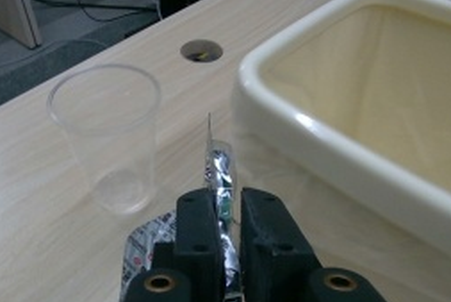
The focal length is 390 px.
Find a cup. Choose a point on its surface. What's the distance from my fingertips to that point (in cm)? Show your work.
Where the fingertips would meet: pixel (228, 222), depth ~ 11.4 cm
Cup: pixel (102, 102), depth ~ 28.1 cm
Forward = object depth - fingertip depth = 28.1 - 11.4 = 16.7 cm
Right of the fingertips ~ -7.7 cm
Down from the fingertips ~ -7.6 cm
Distance = sqrt(forward**2 + right**2 + down**2) = sqrt(16.7**2 + (-7.7)**2 + (-7.6)**2) = 19.9 cm
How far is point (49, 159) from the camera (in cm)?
33.8
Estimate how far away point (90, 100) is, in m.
0.28
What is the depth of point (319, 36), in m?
0.21
